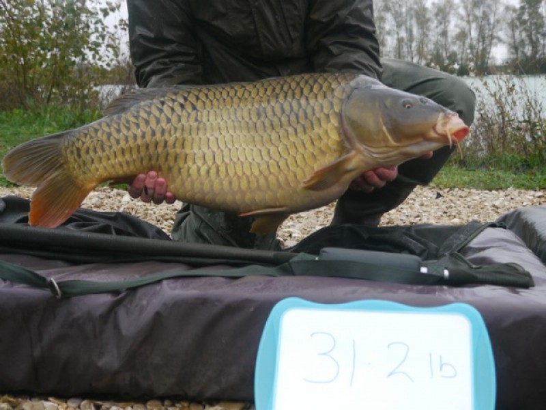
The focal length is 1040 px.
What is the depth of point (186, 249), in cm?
152.8
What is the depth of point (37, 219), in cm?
160.5
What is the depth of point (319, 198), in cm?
159.2
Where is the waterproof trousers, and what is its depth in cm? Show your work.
Position in the image: (350, 200)
Edges: (174, 239), (473, 98)
Span in pixels = sqrt((473 - 174)^2 + (239 - 98)^2) = 331 px
Actual span ≈ 62.0 cm
Depth = focal length * actual span / span in pixels = 1040 * 62.0 / 331 = 194.8 cm
